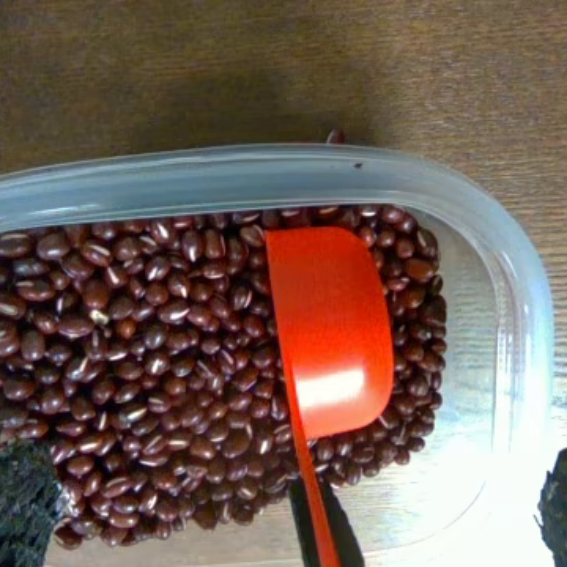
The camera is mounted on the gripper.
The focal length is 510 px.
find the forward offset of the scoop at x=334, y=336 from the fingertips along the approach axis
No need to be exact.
About 0.04 meters

